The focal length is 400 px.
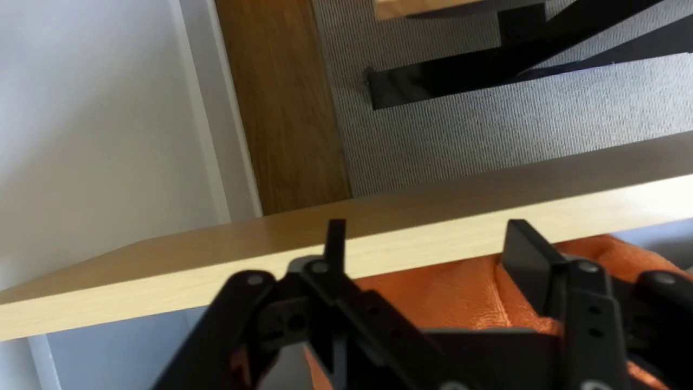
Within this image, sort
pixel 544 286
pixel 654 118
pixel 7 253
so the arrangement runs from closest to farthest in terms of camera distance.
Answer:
pixel 544 286 → pixel 7 253 → pixel 654 118

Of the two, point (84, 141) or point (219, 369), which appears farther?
point (84, 141)

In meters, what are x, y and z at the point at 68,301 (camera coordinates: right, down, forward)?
(-0.150, 0.056, 0.213)

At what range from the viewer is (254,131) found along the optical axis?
88.6 cm

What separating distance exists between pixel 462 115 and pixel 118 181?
66.7cm

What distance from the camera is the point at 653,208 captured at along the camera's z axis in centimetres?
18.8

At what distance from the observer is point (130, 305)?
212 mm

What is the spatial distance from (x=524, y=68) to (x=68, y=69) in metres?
0.640

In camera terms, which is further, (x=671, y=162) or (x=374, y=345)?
(x=671, y=162)

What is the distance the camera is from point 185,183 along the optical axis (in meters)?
0.607

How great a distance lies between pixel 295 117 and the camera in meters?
0.877

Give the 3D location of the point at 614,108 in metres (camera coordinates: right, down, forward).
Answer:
(0.559, -0.186, 0.837)

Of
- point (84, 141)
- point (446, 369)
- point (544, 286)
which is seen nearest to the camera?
point (446, 369)

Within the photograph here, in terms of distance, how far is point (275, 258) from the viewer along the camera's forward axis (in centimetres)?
20.2

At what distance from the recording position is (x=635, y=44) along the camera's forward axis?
79.1 centimetres

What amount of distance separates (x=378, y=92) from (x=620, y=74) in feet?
1.697

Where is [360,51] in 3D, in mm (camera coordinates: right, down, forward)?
(25, -311, 852)

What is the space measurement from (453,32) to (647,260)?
685mm

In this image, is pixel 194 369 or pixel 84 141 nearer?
pixel 194 369

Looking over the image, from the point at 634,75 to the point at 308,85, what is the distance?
68.2 cm

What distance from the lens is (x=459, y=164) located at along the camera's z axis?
0.870 m

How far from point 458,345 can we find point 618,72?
3.142 feet

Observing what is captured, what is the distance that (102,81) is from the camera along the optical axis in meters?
0.458
